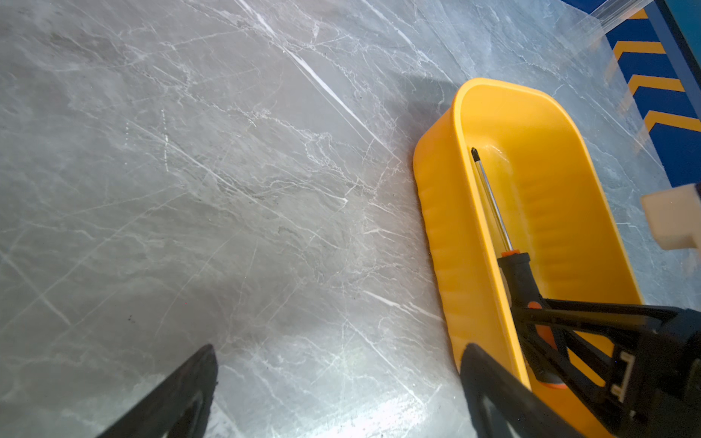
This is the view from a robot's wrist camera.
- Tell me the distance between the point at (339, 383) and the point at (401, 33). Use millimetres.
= 325
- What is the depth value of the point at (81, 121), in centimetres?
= 14
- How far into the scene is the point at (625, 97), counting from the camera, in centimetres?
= 51
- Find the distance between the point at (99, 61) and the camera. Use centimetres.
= 16
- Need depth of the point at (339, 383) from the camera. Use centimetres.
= 17
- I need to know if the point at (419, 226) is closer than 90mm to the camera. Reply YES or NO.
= NO
